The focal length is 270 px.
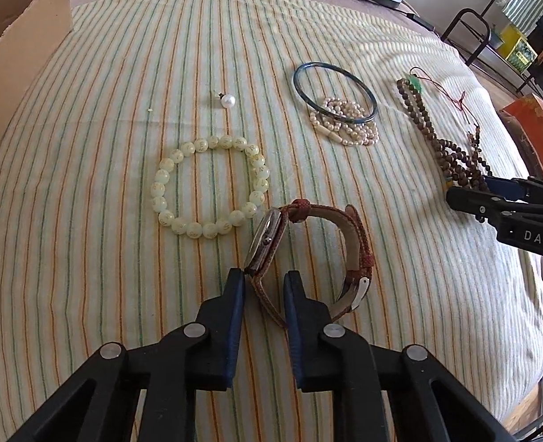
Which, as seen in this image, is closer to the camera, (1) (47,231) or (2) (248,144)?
(1) (47,231)

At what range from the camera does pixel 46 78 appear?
0.443ft

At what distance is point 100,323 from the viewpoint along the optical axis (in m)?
0.10

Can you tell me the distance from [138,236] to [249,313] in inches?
2.49

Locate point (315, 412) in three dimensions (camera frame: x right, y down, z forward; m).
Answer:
(0.022, 0.094, 0.109)

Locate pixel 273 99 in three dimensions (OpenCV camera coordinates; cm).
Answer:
(0.2, -8.2, 17.3)

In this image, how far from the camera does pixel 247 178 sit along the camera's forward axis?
14.5 centimetres

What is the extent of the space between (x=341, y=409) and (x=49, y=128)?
200 mm

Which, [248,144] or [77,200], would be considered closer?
[77,200]

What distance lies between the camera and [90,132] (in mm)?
130

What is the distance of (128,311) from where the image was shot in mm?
106

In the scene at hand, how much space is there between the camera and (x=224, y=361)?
6.7 cm

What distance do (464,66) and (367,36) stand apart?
0.25 metres

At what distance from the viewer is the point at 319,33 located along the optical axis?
0.756ft

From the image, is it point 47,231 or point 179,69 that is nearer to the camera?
point 47,231

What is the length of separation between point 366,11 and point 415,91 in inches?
8.56

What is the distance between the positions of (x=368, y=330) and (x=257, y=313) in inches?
2.38

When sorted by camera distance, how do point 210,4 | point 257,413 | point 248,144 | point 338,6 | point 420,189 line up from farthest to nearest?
point 338,6
point 210,4
point 420,189
point 248,144
point 257,413

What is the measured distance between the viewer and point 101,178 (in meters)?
0.12

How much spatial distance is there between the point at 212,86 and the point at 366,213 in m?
0.13

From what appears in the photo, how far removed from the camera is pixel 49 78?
13.6 centimetres

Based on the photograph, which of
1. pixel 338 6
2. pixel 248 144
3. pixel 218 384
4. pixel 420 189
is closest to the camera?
pixel 218 384

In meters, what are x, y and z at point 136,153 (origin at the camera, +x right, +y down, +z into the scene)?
(-0.074, -0.037, 0.134)
